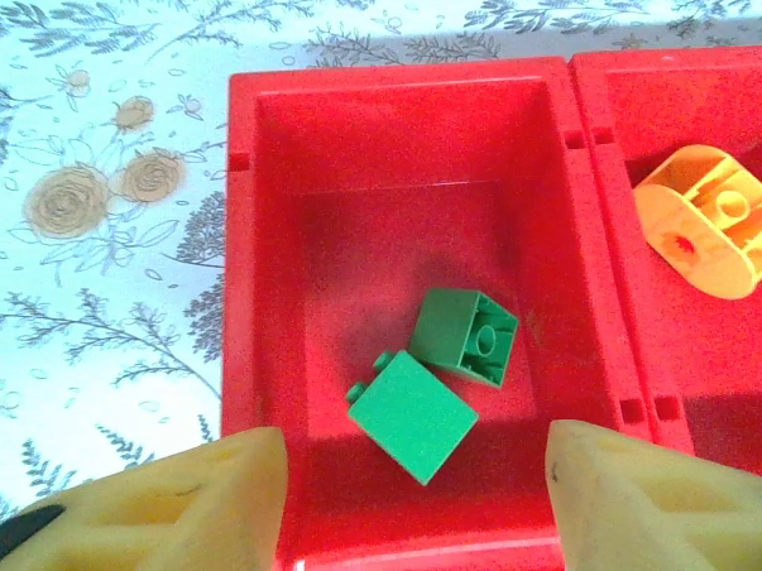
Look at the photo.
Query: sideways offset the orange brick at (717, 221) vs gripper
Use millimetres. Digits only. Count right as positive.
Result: +125
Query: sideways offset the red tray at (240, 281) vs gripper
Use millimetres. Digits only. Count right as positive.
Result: -52
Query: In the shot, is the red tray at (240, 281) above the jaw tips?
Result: yes
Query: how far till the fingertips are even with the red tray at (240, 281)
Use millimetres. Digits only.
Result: 62
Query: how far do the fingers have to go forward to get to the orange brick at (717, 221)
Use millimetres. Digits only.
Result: 121
